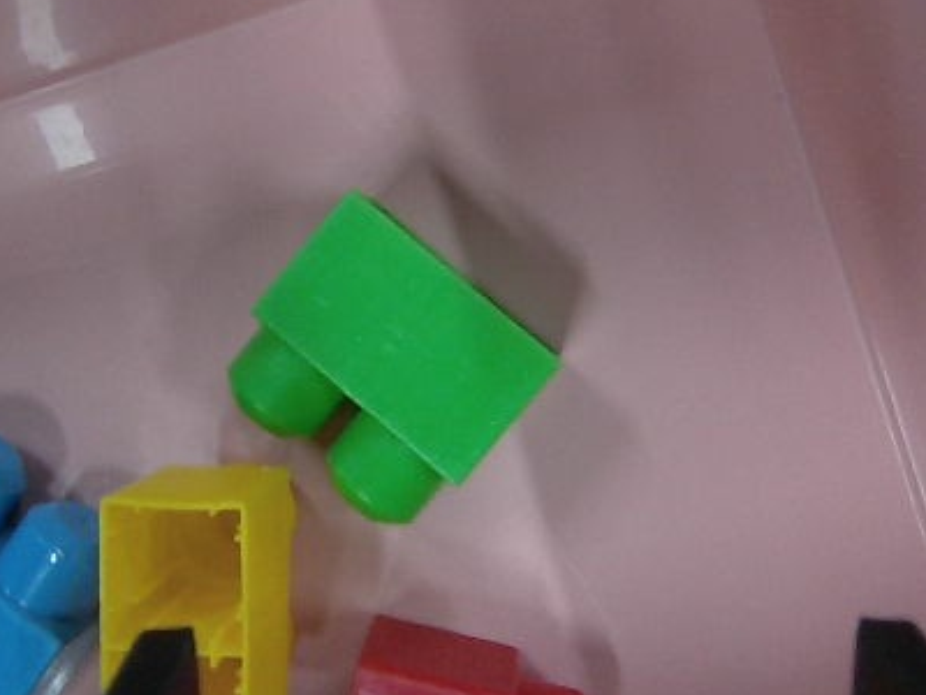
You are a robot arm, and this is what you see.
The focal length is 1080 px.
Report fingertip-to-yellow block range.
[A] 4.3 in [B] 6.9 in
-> [A] 4.3 in
